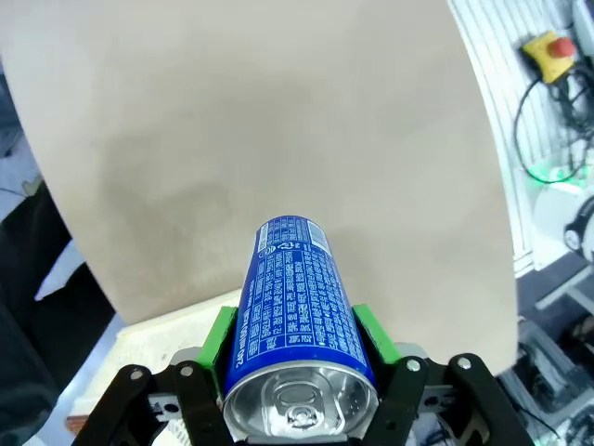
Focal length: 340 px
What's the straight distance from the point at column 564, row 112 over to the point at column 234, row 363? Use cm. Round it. around 73 centimetres
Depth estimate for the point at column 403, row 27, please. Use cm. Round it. around 34 centimetres
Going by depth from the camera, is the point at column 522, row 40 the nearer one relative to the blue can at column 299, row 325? no
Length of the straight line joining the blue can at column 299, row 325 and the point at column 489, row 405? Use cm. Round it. around 7 centimetres
